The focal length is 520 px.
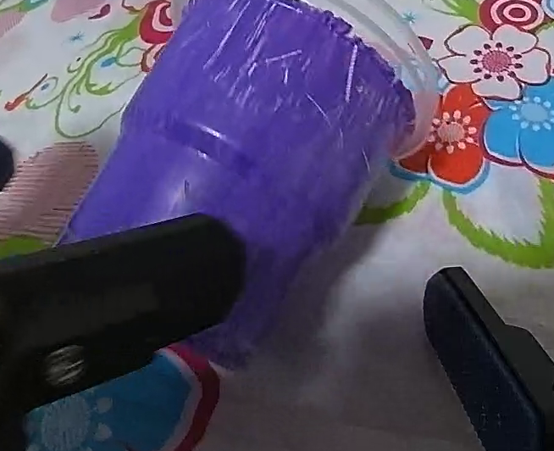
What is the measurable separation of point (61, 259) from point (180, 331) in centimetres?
2.1

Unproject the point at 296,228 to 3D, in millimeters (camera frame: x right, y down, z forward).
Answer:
(4, 1, 106)

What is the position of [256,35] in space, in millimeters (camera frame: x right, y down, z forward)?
(-4, -40, 104)

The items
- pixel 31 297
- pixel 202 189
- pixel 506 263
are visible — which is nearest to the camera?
pixel 31 297

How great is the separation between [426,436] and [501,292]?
0.128 ft

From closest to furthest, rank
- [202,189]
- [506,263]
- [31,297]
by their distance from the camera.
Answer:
[31,297]
[202,189]
[506,263]

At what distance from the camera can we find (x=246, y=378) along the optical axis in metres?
0.129

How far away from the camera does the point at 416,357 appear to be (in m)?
0.119

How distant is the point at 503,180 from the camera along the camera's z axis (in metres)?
0.138

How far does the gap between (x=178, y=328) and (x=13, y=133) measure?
0.686 feet

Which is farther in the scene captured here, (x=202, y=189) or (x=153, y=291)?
(x=202, y=189)

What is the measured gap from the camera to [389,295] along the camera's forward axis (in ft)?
0.429

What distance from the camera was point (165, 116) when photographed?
106 mm

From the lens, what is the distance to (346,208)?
0.114 meters

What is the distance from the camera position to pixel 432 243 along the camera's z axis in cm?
13.5

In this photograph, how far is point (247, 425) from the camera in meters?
0.121

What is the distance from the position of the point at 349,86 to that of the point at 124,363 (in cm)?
7.2

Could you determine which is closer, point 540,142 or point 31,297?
point 31,297

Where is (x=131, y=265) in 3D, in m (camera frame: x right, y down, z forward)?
(-0.019, 0.006, 0.069)

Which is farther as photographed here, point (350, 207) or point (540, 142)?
point (540, 142)

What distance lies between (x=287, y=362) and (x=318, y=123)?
0.060 metres

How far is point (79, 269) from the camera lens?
0.206 feet

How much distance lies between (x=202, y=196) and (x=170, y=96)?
0.023 m
